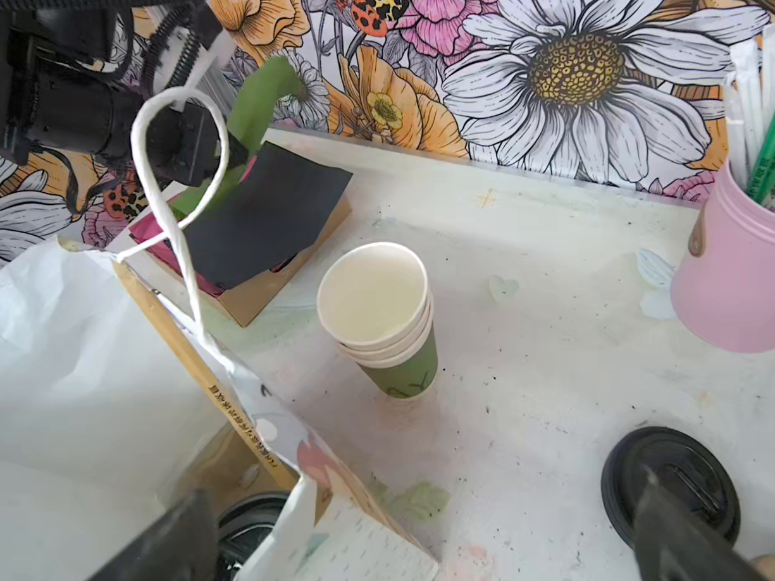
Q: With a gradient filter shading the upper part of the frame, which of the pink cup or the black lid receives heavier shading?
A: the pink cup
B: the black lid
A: A
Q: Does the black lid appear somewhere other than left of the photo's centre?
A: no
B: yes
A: B
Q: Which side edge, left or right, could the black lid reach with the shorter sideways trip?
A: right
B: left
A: A
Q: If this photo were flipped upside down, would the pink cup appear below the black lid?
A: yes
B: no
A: A
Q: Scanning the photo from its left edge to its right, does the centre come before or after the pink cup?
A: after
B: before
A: B
